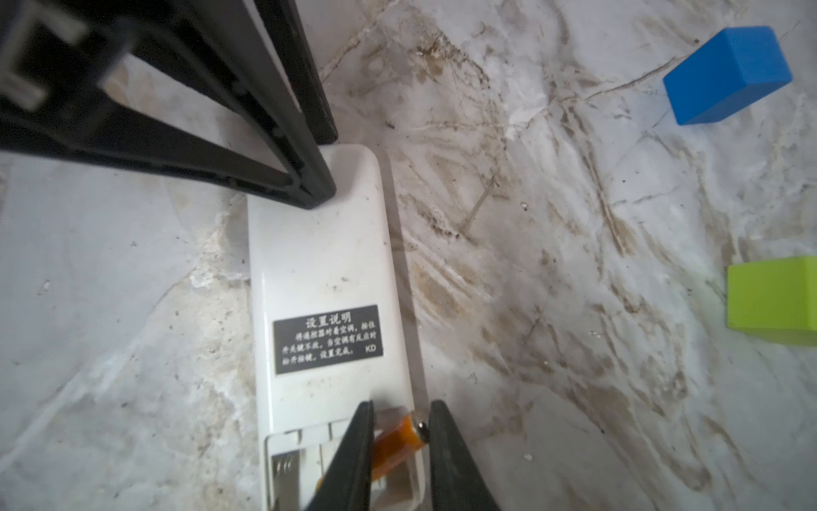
Question: If the gripper were moved to the right, would it end up farther from the black label?
Answer: Yes

Question: Image-space vertical direction of the black label relative to the thin orange cylindrical battery: up or down?
Answer: Up

